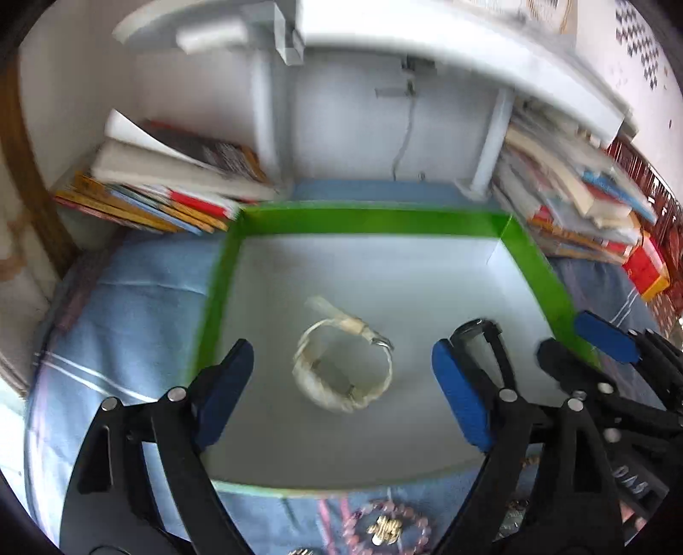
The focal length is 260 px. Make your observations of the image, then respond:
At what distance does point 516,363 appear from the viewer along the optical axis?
0.188 metres

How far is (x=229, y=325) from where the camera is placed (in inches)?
6.87

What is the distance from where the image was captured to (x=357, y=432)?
0.518 ft

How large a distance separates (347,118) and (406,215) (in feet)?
0.761

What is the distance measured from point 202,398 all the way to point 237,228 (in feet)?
0.536

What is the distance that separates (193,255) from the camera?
26.2cm

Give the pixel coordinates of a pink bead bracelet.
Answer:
(383, 525)

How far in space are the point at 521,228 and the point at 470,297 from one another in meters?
0.090

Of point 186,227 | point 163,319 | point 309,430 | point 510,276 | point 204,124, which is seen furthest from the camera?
point 204,124

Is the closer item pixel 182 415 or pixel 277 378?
pixel 182 415

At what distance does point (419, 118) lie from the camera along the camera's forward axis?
14.27 inches

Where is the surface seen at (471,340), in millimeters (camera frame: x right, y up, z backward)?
(111, -59, -200)

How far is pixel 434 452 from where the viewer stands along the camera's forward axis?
145 millimetres

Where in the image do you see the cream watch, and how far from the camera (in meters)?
(343,368), 0.192 meters

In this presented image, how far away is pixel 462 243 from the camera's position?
252mm

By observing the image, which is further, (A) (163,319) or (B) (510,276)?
(B) (510,276)

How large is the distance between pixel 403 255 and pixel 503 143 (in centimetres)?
28.6

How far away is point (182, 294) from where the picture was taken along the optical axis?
22.9cm

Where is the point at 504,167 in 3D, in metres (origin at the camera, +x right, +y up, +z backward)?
(0.269, 0.171, -0.349)

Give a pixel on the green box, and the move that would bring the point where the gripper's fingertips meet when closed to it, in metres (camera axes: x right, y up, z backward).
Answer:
(367, 222), offset (0.024, 0.078, -0.099)
